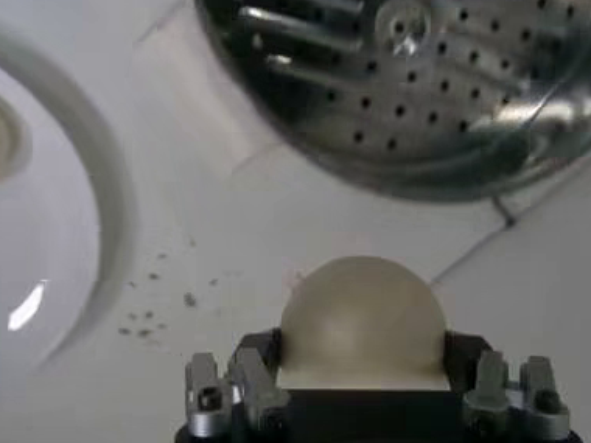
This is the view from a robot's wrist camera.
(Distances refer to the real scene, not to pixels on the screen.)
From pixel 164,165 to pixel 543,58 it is 324 mm.
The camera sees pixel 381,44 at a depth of 324 mm.
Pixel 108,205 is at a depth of 473 mm.
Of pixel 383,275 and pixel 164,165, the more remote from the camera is pixel 164,165.
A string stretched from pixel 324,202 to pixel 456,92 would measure 197 mm.
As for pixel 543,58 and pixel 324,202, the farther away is pixel 324,202.
